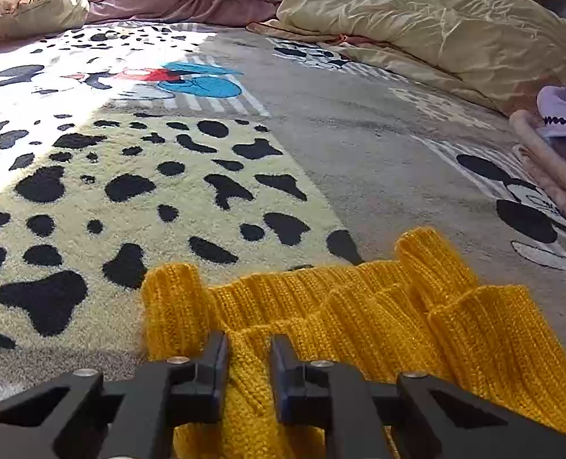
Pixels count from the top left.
Checking: how far is pixel <122, 425> from pixel <90, 73>?
A: 47.2 inches
B: 19.3 inches
C: 12.3 inches
D: 30.2 inches
-> B
Depth estimate for pixel <90, 73>, please.
A: 17.8 inches
B: 7.4 inches
C: 4.8 inches
D: 11.5 inches
-> A
hey which is further back, pixel <122, 425> or pixel <182, 48>
A: pixel <182, 48>
B: pixel <122, 425>
-> A
Of pixel <352, 321> and pixel <134, 161>, which one is farther from the camera?
A: pixel <134, 161>
B: pixel <352, 321>
-> A
Would you say pixel <440, 423> is behind pixel <181, 373>, depth-wise, from the camera's view?
A: No
B: Yes
-> A
